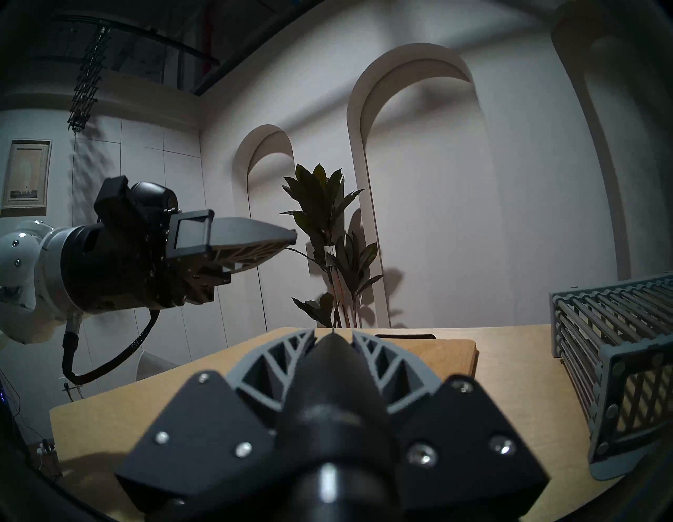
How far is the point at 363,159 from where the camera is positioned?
5.813ft

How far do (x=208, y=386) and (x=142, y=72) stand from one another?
17.149 feet

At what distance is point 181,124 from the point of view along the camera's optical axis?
2376 mm

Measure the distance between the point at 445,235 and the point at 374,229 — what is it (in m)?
0.470

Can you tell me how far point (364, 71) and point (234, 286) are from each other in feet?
6.768

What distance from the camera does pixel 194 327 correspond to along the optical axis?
2.295 meters

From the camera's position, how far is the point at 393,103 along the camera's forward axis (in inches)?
65.40

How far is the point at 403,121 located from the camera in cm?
163.5

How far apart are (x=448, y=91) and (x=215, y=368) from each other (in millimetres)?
1864

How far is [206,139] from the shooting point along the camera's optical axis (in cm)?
254.0

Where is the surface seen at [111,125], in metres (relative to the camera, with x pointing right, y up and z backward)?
(-1.913, 1.174, -1.823)

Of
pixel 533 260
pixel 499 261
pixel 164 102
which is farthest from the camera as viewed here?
pixel 164 102

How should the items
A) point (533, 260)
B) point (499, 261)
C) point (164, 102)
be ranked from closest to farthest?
point (533, 260) → point (499, 261) → point (164, 102)

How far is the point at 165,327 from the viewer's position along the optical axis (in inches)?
81.72

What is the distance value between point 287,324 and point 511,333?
2.098m

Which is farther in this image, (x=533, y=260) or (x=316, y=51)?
(x=316, y=51)

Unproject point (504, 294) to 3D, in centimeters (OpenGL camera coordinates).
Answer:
(98.1, -19.1, -138.2)

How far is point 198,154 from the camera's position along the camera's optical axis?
8.299ft

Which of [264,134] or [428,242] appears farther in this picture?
[264,134]

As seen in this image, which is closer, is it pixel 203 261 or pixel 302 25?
pixel 203 261

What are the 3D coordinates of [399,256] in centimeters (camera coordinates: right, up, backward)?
(44.9, 3.4, -172.2)

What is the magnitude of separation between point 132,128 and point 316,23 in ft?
5.965

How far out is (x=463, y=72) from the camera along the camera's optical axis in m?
1.378
